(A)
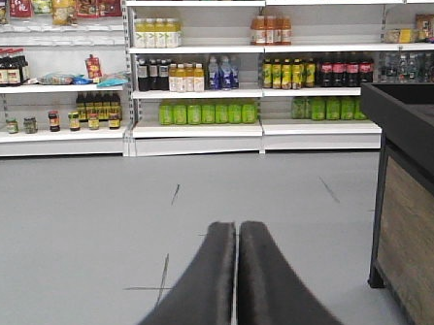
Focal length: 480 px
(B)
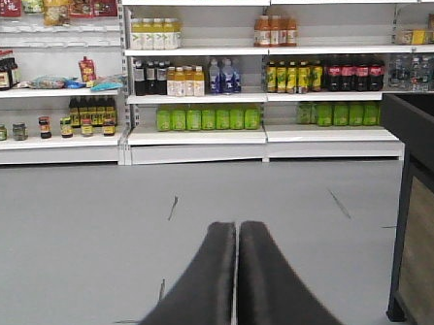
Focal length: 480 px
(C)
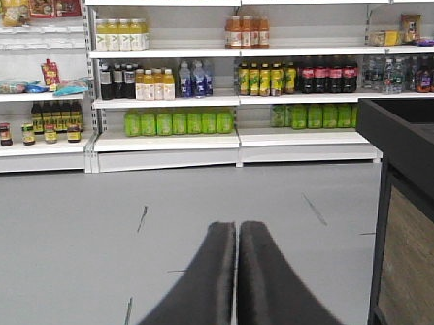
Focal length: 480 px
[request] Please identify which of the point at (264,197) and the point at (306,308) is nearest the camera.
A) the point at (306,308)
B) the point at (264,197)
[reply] A
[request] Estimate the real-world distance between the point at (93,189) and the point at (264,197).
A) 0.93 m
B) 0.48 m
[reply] A
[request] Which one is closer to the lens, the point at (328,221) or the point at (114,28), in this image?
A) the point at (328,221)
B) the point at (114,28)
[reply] A
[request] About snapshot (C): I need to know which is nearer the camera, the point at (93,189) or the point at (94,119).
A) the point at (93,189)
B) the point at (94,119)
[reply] A
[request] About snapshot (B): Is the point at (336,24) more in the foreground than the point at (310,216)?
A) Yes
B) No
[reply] B
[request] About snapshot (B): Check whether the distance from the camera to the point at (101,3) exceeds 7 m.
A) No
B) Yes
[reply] A
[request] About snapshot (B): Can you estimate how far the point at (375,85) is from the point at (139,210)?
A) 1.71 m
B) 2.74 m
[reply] A
